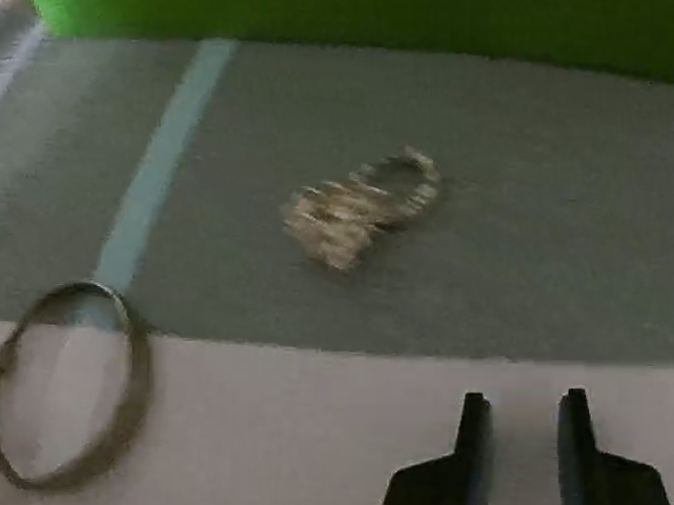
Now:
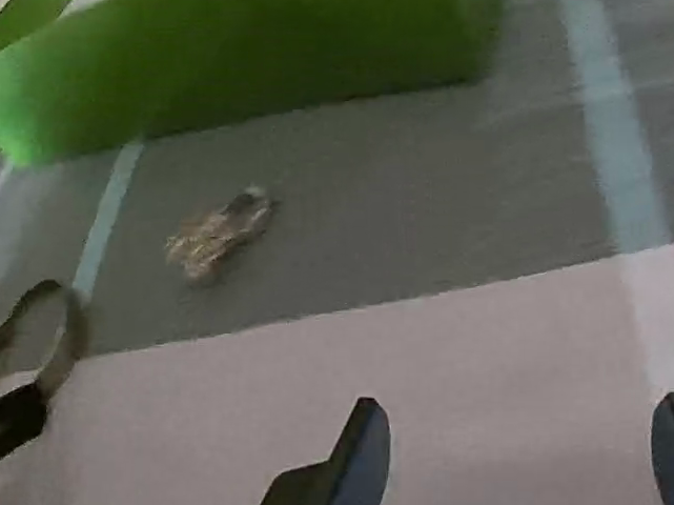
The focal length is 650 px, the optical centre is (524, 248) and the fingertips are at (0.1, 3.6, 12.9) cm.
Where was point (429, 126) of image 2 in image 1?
[660, 133]
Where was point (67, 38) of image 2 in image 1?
out of view
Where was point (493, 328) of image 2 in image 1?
out of view
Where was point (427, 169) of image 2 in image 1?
[662, 192]
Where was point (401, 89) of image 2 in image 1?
[611, 71]
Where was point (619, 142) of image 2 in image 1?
out of view
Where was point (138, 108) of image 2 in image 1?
out of view
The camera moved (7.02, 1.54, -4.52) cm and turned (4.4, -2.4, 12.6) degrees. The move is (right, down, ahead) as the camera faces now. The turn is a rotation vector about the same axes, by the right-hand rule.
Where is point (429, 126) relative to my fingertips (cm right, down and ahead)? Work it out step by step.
Match in image 1: (660, 133)
Lens distortion: small
Corrected for the turn = (660, 133) rotated by (-4.4, 2.4, -12.6) degrees = (664, 153)
Disparity in x = 664 - 429 = 235 px
Pixels from centre = 664 - 524 = 140 px
Depth = (focal length * move right - pixels from centre * move ahead) / disparity = (650 * 7.02 - 140 * (-4.52)) / 235 = (4563 - (-632.8)) / 235 = 5195.8 / 235 = 22.1 cm
Right of the camera = (x - centre x) * depth / focal length = (429 - 524) * 22.1 / 650 = -3.2 cm
Down from the camera = (y - centre y) * depth / focal length = (126 - 248) * 22.1 / 650 = -4.1 cm
Offset = (right, down, depth) - fingertips = (-3.2, -4.1, 22.1) - (0.1, 3.6, 12.9) = (-3.3, -7.7, 9.2) cm
Between the fingers? no
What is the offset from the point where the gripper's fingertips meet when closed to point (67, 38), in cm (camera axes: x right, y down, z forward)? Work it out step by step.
Match in image 1: out of view, so can't triangulate
Depth by eye ~ 20.3 cm
Right of the camera ~ -18.4 cm
Down from the camera ~ -8.4 cm
Offset = (right, down, depth) - fingertips = (-18.4, -8.4, 20.3) - (0.1, 3.6, 12.9) = (-18.5, -12.0, 7.4) cm
Between the fingers? no
